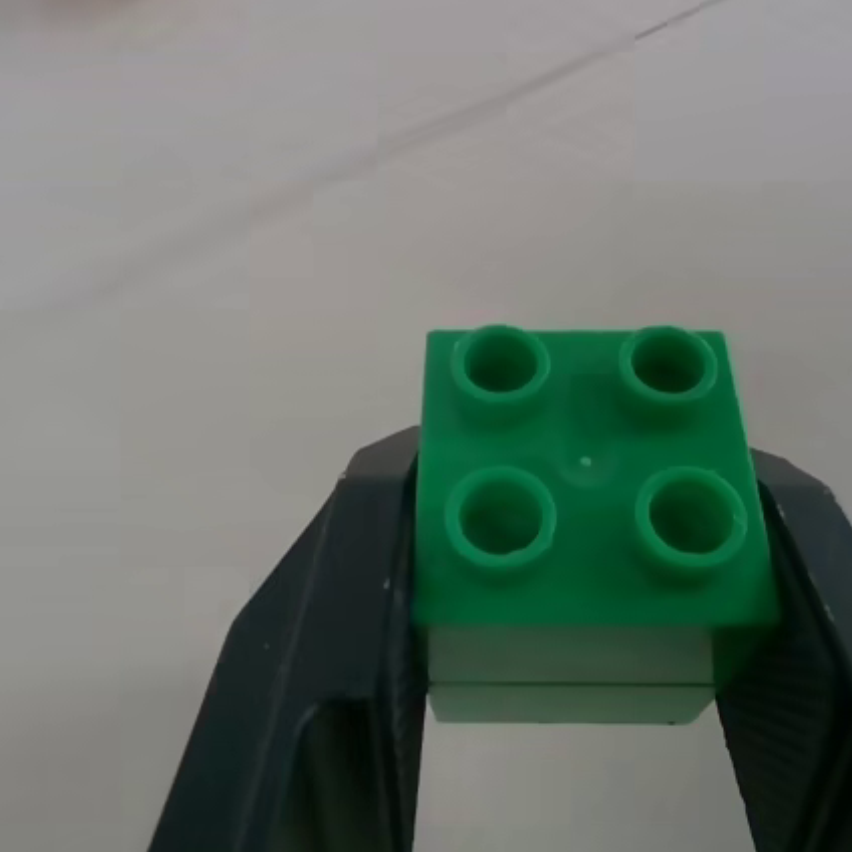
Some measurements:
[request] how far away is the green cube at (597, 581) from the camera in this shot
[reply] In camera coordinates, the green cube at (597, 581) has a depth of 7 cm.
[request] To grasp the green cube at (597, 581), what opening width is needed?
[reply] A gripper closing on the green cube at (597, 581) needs an opening of about 3 cm.
